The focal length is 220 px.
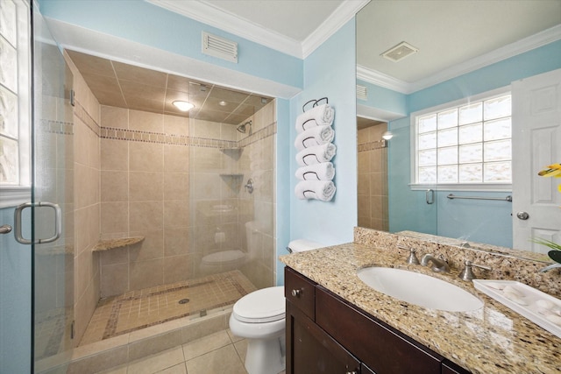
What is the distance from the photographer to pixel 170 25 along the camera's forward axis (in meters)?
1.46

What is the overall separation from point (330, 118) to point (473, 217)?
41.4 inches

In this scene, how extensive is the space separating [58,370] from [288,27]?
2705mm

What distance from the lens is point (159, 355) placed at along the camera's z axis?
5.45 ft

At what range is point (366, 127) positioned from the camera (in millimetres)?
1429

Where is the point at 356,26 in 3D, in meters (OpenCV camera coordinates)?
(0.52, -1.10, 1.48)

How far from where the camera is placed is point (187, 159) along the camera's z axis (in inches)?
115

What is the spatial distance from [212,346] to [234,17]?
8.45 ft

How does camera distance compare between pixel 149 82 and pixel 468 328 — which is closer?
pixel 468 328

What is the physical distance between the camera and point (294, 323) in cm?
105

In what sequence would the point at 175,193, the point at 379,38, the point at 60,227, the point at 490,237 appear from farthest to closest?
the point at 175,193, the point at 379,38, the point at 60,227, the point at 490,237

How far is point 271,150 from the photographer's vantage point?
2207 millimetres

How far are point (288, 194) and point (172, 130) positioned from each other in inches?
72.2

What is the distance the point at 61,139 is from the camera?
1.27 metres

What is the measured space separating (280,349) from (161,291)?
1.83m

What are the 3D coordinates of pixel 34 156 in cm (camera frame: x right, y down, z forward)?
(-98, -12, 86)

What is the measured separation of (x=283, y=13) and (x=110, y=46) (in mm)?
1203

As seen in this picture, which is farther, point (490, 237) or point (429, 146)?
point (429, 146)

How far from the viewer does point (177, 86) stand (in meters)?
2.06

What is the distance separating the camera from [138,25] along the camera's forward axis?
137 centimetres

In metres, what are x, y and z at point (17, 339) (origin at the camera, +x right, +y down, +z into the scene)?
(-1.14, 0.66, 0.94)

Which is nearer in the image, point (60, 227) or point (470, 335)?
point (470, 335)

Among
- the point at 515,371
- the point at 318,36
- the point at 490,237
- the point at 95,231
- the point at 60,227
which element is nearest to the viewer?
the point at 515,371
